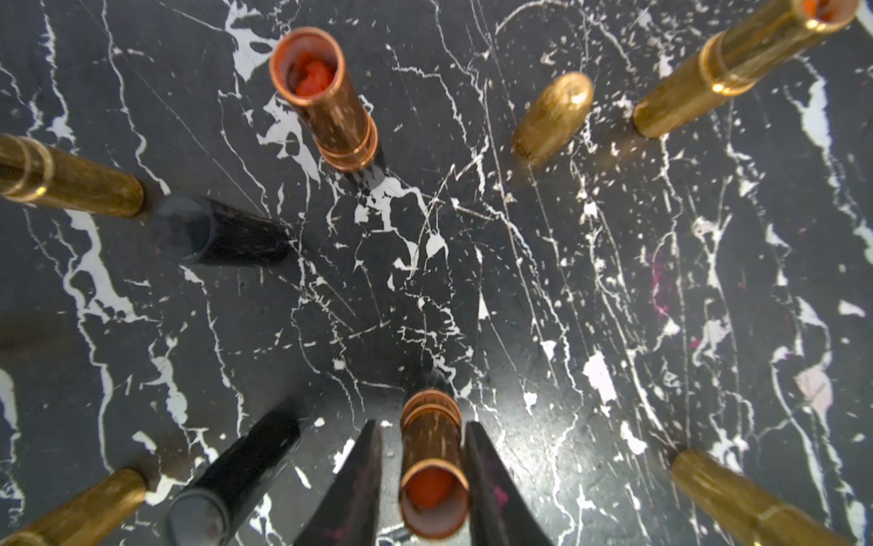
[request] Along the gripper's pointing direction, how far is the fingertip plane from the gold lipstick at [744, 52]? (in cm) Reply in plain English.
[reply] The gripper's remaining advance to be level with the gold lipstick at [744, 52] is 4.4 cm.
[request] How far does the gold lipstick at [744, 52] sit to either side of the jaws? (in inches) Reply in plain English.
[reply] The sideways correction needed to align the end effector with the gold lipstick at [744, 52] is 3.7 in right.
